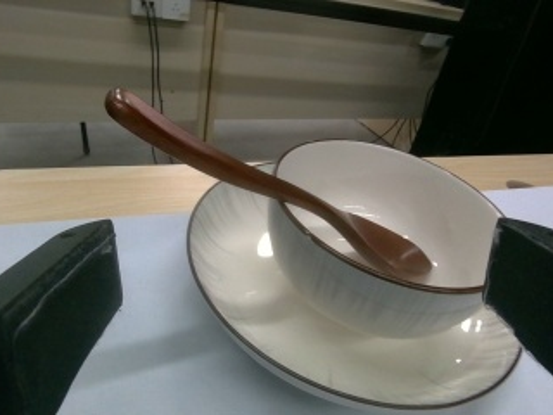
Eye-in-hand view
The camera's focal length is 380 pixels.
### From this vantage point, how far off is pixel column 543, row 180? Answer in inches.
Pixel column 543, row 180 sits 18.8 inches from the camera.

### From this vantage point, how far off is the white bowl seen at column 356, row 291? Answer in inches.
The white bowl seen at column 356, row 291 sits 5.5 inches from the camera.

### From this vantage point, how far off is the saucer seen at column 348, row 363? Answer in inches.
The saucer seen at column 348, row 363 sits 6.9 inches from the camera.

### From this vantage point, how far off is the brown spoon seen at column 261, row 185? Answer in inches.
The brown spoon seen at column 261, row 185 sits 5.7 inches from the camera.

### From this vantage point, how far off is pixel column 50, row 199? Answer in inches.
Pixel column 50, row 199 sits 10.7 inches from the camera.

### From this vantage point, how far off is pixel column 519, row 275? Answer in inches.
Pixel column 519, row 275 sits 3.1 inches from the camera.

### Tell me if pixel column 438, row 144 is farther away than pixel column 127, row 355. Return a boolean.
true

